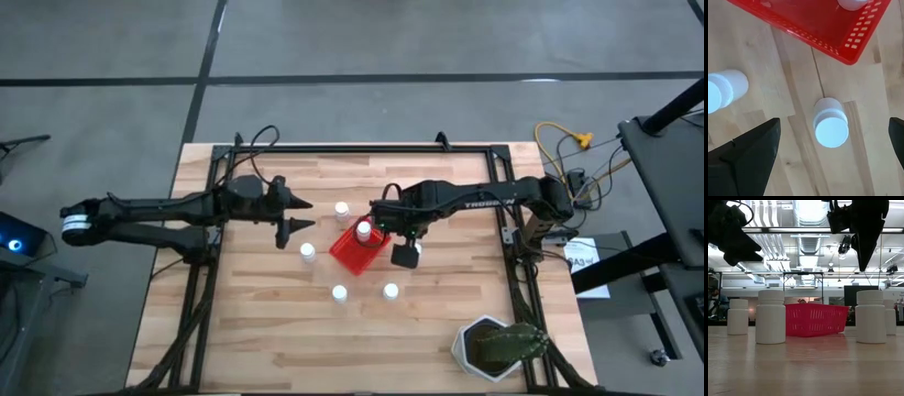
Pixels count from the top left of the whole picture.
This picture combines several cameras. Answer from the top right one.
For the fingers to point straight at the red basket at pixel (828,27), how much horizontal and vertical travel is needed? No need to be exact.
Left: 0 cm; up: 6 cm.
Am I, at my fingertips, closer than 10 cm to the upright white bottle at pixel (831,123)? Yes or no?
Yes.
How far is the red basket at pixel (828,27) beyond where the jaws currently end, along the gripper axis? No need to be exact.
14 cm.
